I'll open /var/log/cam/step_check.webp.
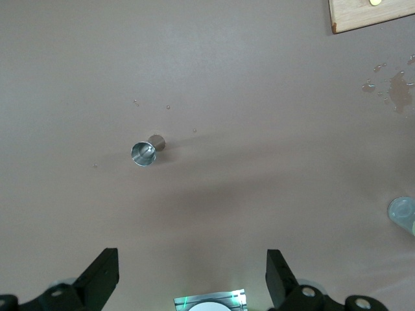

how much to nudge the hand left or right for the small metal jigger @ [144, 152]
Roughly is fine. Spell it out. left by twelve centimetres
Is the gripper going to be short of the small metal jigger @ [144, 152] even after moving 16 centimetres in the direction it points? yes
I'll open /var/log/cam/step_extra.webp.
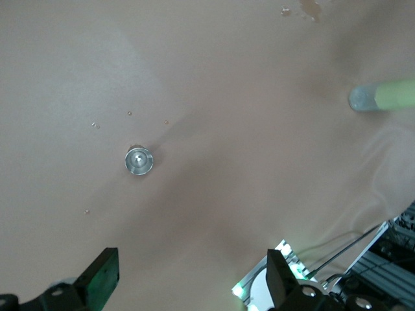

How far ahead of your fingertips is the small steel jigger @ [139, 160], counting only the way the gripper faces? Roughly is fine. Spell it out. twenty-eight centimetres
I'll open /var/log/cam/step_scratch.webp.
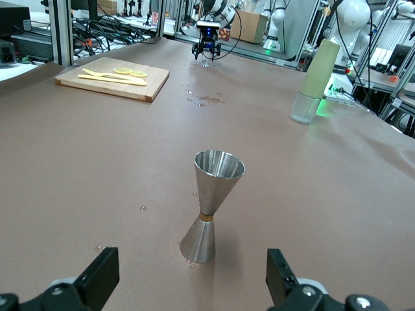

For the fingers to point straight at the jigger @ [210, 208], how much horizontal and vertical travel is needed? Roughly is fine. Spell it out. right by one centimetre and up by one centimetre
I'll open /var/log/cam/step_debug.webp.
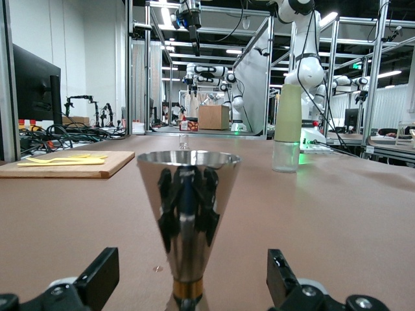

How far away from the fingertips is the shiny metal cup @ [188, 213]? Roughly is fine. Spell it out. five centimetres
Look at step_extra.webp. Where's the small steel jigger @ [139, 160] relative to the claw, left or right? left
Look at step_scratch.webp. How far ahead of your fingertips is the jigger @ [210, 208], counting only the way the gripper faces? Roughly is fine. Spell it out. eight centimetres
